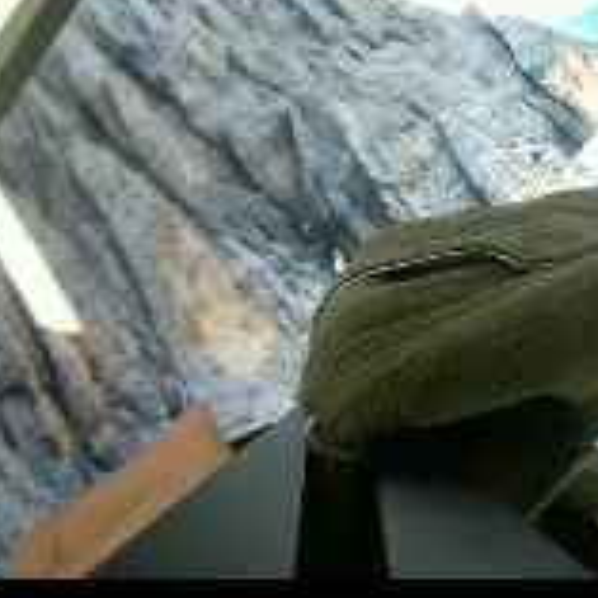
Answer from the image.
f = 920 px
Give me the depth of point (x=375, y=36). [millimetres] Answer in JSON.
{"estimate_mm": 632}
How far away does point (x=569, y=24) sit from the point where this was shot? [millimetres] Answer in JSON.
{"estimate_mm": 541}
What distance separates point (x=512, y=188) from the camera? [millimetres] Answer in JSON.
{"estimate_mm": 555}
